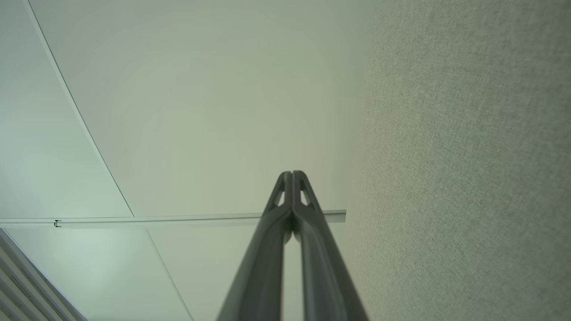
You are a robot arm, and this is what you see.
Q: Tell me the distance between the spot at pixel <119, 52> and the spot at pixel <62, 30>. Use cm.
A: 15.2
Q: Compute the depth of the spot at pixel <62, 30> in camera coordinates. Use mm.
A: 521
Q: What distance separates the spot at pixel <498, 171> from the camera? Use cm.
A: 12.9
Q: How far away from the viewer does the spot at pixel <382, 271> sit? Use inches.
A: 10.9
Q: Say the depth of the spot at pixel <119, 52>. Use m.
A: 0.545
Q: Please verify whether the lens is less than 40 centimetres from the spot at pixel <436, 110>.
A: Yes
